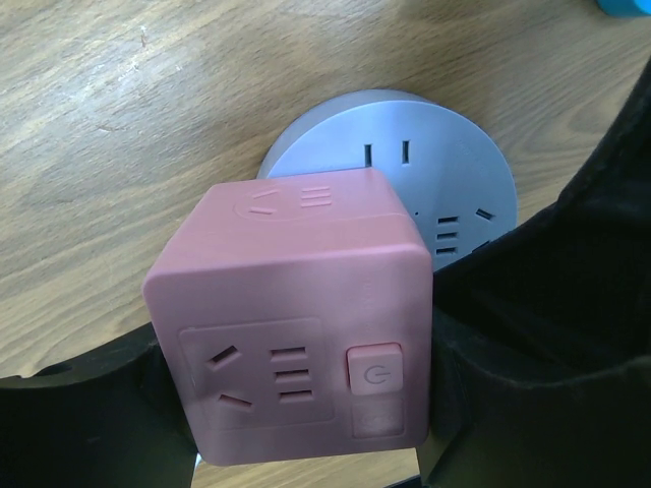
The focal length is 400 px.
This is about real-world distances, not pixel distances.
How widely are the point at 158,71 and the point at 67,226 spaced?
0.237 feet

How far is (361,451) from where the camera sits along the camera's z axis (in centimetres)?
10.1

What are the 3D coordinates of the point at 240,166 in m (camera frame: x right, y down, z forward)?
(-0.034, -0.033, 0.156)

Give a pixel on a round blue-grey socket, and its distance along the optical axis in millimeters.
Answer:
(427,153), 142 millimeters

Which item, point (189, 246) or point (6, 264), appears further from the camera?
point (6, 264)

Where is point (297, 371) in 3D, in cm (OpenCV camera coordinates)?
(-0.7, 2.9, 9.3)

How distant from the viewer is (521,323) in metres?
0.11

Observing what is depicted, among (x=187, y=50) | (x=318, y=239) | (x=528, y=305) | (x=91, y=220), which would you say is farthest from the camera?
(x=91, y=220)

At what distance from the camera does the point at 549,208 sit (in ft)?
0.33

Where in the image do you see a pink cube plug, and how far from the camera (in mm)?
[295, 315], 85 mm

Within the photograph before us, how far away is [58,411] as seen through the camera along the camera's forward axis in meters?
0.06

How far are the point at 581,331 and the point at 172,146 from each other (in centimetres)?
14.4

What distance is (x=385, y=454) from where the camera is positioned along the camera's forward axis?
0.811ft

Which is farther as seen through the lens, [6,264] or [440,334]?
[6,264]

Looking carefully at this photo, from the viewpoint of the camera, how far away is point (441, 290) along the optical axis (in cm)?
14.1

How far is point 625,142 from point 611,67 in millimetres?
111

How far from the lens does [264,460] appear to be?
0.10 meters

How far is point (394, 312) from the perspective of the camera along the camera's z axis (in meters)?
0.09

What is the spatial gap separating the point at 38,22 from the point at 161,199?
0.220 feet
